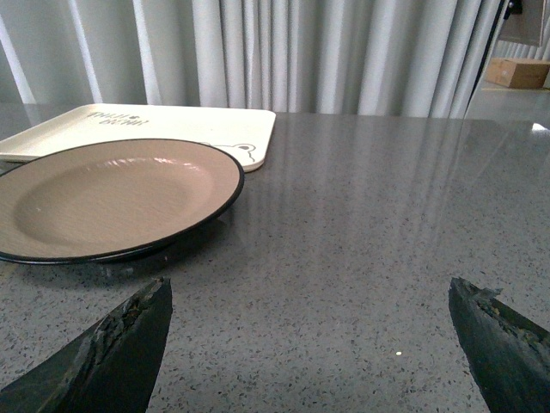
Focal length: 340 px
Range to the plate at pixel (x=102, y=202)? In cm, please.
around 33.1 cm
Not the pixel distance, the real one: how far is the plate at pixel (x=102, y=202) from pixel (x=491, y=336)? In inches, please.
around 13.2 in
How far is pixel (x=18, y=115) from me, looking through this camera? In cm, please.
around 66.2 cm
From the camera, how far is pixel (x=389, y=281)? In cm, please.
around 27.3 cm
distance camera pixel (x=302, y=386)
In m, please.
around 0.194 m
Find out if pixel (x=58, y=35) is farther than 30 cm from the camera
yep
